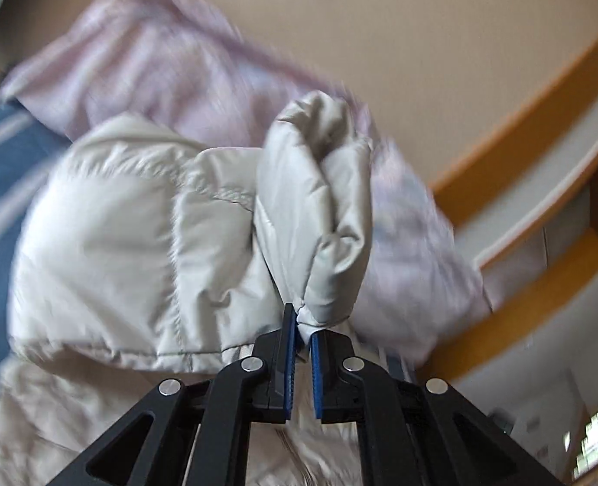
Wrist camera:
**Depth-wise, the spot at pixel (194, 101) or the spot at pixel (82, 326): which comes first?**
the spot at pixel (82, 326)

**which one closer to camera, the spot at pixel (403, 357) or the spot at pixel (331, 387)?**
The spot at pixel (331, 387) is nearer the lens.

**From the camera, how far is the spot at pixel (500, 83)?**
393mm.

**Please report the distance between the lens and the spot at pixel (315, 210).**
About 84mm from the camera.

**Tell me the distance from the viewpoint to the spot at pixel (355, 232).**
Roughly 83mm from the viewpoint.

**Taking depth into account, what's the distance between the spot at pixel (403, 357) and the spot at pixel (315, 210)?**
I get 725mm.

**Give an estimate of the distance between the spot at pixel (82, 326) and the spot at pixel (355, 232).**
Around 128mm, point to point.

